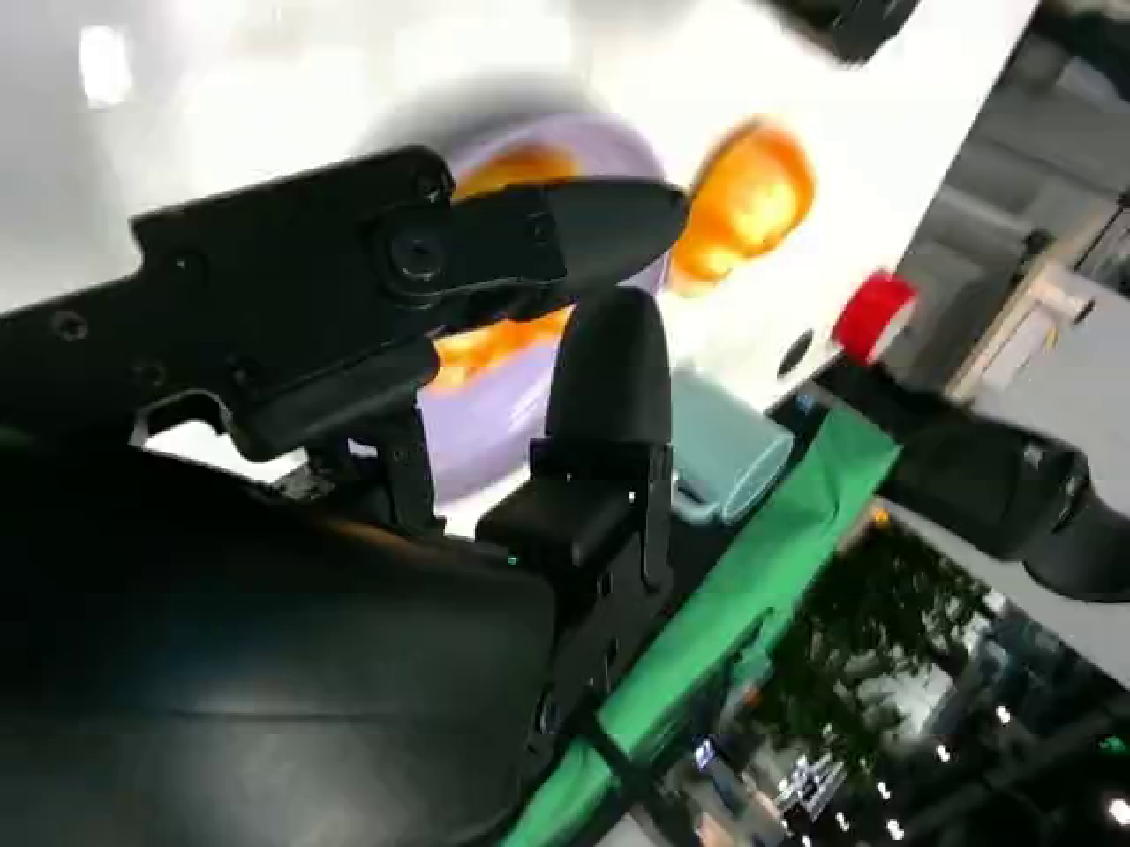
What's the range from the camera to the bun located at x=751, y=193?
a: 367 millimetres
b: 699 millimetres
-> a
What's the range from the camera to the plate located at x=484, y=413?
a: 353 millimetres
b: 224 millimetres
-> a
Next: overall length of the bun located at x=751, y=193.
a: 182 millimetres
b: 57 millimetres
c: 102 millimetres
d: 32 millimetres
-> c
